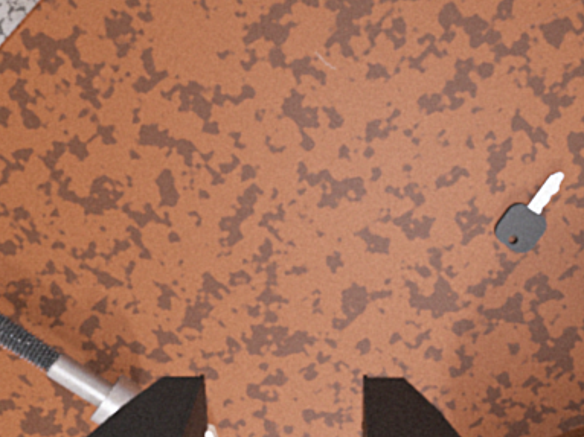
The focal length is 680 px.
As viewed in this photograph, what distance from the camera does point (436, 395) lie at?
0.301m

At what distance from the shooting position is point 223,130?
0.276m

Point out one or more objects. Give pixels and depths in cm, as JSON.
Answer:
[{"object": "bolt", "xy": [57, 364], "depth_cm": 29.0}, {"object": "key", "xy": [526, 218], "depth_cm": 27.4}]

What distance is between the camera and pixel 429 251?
284mm

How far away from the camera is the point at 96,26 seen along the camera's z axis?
269 mm

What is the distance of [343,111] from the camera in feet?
0.890

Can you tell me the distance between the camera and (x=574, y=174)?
27.2 centimetres

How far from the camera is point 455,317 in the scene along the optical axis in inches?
11.45

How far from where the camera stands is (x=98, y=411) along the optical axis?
0.287 metres
